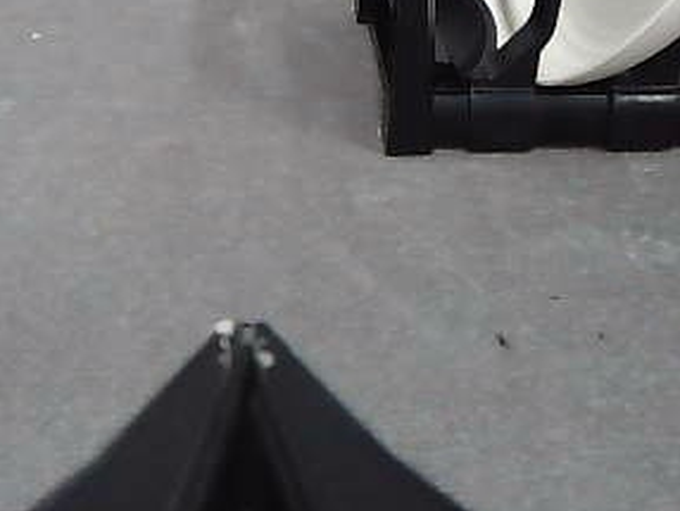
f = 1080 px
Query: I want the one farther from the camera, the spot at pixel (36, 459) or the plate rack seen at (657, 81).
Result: the plate rack seen at (657, 81)
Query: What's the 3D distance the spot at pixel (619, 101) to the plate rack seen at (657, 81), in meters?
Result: about 0.018 m
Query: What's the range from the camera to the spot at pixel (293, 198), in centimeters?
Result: about 36.5 cm
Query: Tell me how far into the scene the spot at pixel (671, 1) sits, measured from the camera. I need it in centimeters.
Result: about 32.9 cm
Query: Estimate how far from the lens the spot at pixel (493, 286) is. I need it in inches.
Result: about 13.2 in
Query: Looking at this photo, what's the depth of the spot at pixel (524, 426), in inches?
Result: about 11.5 in
